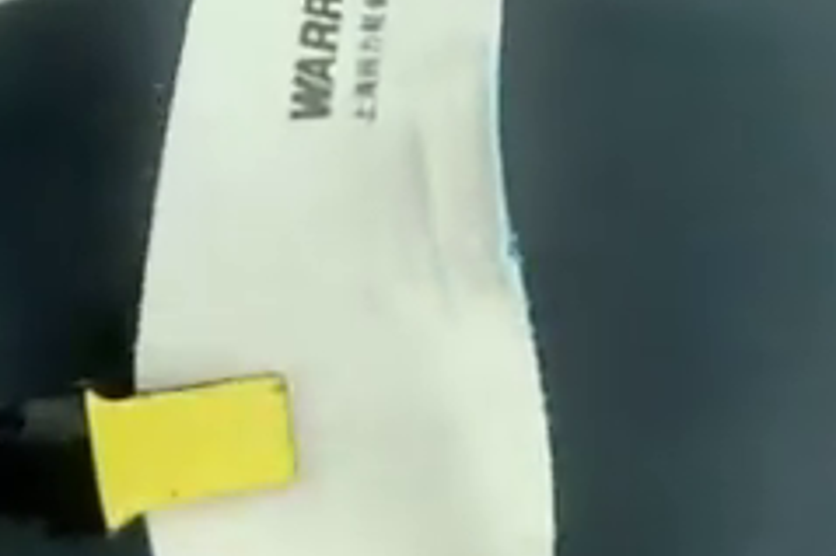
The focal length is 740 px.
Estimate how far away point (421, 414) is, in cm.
14.5
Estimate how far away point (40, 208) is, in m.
0.32
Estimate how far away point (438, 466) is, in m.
0.14
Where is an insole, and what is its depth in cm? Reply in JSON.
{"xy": [355, 330], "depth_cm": 14.4}
